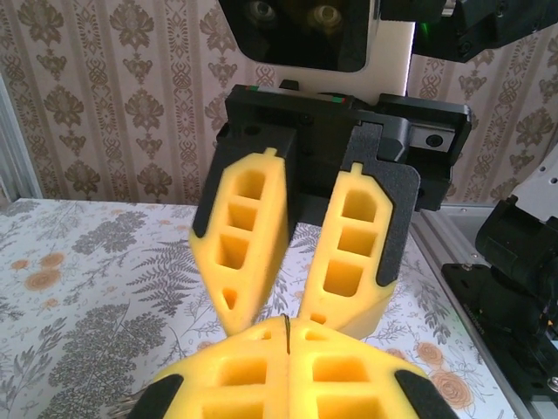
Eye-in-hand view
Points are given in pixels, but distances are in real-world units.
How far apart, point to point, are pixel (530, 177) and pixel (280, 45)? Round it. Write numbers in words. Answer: Thirty-four centimetres
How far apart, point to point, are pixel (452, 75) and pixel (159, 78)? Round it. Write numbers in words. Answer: Fifty centimetres
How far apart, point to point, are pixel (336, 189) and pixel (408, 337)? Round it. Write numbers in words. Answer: Thirty-four centimetres
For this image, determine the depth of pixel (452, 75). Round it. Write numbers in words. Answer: Fifty-seven centimetres
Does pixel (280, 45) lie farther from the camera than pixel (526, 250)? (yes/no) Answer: No
